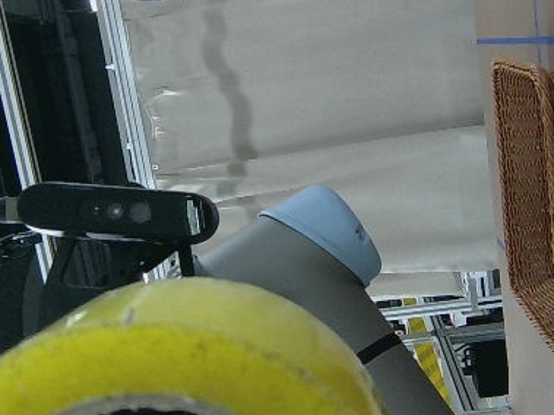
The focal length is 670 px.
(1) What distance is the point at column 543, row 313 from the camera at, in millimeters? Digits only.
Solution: 835
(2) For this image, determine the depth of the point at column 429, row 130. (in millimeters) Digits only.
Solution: 1811
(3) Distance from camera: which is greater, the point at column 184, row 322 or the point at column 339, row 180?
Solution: point at column 339, row 180
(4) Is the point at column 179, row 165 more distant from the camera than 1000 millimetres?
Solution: yes
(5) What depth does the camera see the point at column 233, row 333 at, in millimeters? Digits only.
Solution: 117
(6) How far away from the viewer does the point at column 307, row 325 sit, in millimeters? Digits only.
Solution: 135
